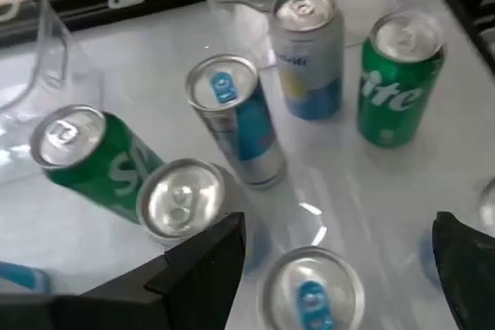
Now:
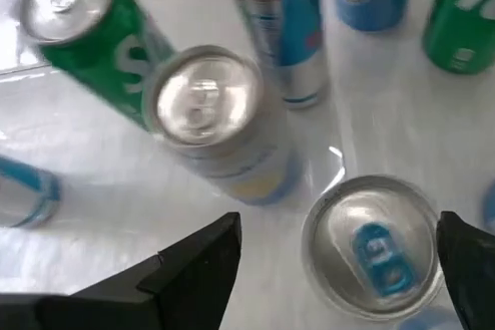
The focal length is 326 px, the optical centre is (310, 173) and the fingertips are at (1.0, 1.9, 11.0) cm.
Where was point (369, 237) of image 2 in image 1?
[306, 291]
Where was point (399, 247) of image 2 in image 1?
[327, 298]
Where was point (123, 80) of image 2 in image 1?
[115, 187]
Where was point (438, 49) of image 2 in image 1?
[368, 130]
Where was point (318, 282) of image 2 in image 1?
[269, 324]
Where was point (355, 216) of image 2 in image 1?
[298, 275]
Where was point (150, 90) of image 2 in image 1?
[141, 197]
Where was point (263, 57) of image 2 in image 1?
[227, 156]
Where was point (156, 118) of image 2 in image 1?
[147, 219]
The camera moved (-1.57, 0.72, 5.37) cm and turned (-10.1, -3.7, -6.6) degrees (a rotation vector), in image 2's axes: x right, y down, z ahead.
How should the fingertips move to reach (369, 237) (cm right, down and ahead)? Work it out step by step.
In image 1: (306, 291)
Lens distortion: small
Without the rotation = (306, 291) rotated by (10.1, 3.7, 6.6) degrees = (317, 229)
Disparity in x = 317 − 369 = -52 px
Pixels from centre = 317 − 310 = 7 px
Depth = (focal length × move right − pixels from centre × move ahead) ÷ disparity = (326 × (-1.57) − 7 × 5.37) ÷ (-52) = (-511.82 − 37.59) ÷ (-52) = -549.41 ÷ (-52) = 10.6 cm
Right of the camera = (x − centre x) × depth ÷ focal length = (369 − 310) × 10.6 ÷ 326 = 1.9 cm
Down from the camera = (y − centre y) × depth ÷ focal length = (237 − 173) × 10.6 ÷ 326 = 2.1 cm
Offset = (right, down, depth) − fingertips = (1.9, 2.1, 10.6) − (1.0, 1.9, 11.0) = (0.9, 0.2, -0.4) cm
Would closing now pinch that exact spot? yes
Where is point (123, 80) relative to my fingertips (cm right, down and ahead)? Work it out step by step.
In image 1: (115, 187)
Lens distortion: small
Without the rotation = (115, 187) rotated by (10.1, 3.7, 6.6) degrees = (143, 109)
Disparity in y = 109 − 80 = 29 px
Pixels from centre = 109 − 173 = -64 px
Depth = (focal length × move down − pixels from centre × move ahead) ÷ disparity = (326 × 0.72 − (-64) × 5.37) ÷ 29 = (234.72 − (-343.68)) ÷ 29 = 578.4 ÷ 29 = 19.9 cm
Right of the camera ≈ -11.5 cm
Down from the camera ≈ -5.8 cm
Offset = (right, down, depth) − fingertips = (-11.5, -5.8, 19.9) − (1.0, 1.9, 11.0) = (-12.5, -7.7, 8.9) cm
Would closing now pinch that exact spot? no
